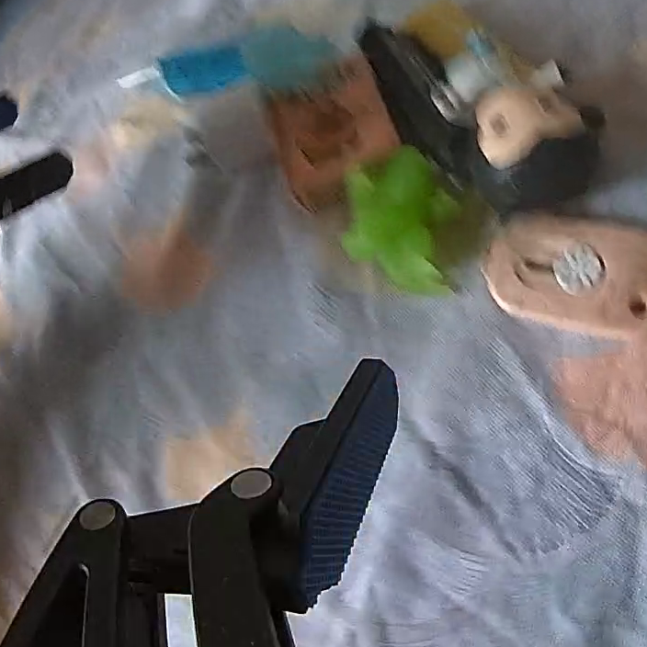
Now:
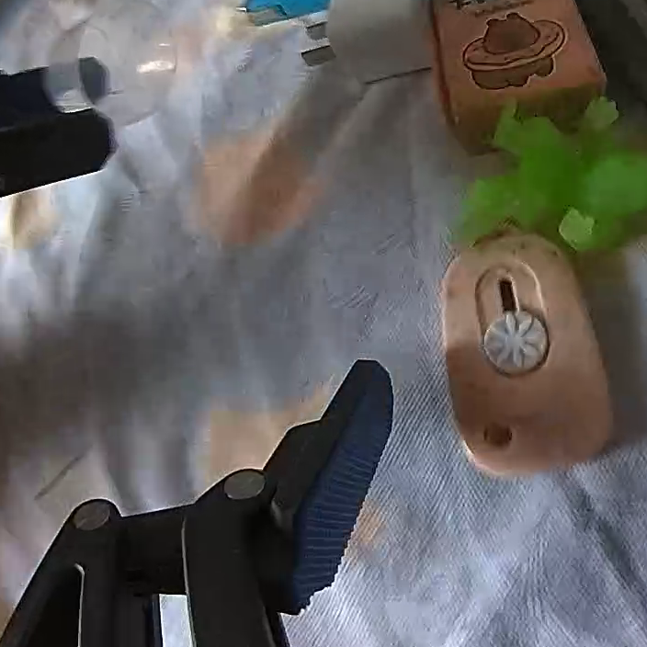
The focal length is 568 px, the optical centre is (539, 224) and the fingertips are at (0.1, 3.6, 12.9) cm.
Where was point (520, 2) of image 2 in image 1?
[337, 92]
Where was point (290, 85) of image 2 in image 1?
[181, 185]
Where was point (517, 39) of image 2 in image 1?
[336, 123]
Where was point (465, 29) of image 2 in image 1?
[298, 121]
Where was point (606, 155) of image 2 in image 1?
[405, 198]
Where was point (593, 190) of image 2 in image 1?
[409, 223]
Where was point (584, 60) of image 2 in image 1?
[385, 130]
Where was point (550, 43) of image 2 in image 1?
[360, 122]
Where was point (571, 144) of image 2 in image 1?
[381, 195]
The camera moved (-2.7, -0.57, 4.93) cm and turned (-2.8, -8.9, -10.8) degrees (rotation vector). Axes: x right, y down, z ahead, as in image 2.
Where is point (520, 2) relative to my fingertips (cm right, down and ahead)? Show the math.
Match in image 1: (337, 92)
Lens distortion: too large to triangulate
Depth by eye ≈ 15.1 cm
Right of the camera ≈ -0.5 cm
Down from the camera ≈ -6.2 cm
Offset = (right, down, depth) - fingertips = (-0.5, -6.2, 15.1) - (0.1, 3.6, 12.9) = (-0.6, -9.8, 2.2) cm
Is that point where the fingertips would close? no
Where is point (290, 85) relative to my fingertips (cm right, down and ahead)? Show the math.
Match in image 1: (181, 185)
Lens distortion: too large to triangulate
Depth by eye ≈ 17.5 cm
Right of the camera ≈ -8.4 cm
Down from the camera ≈ -4.7 cm
Offset = (right, down, depth) - fingertips = (-8.4, -4.7, 17.5) - (0.1, 3.6, 12.9) = (-8.5, -8.3, 4.6) cm
Is that point where the fingertips would close? no
